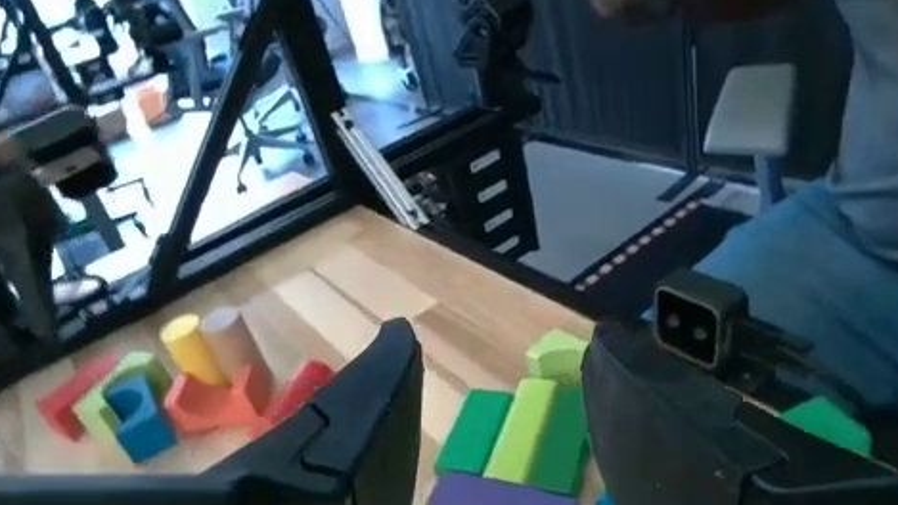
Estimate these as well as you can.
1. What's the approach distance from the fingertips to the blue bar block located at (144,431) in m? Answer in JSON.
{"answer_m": 0.249}
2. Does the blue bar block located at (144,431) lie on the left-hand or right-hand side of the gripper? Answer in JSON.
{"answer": "left"}
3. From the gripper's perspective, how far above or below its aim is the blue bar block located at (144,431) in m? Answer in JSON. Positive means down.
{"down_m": 0.202}
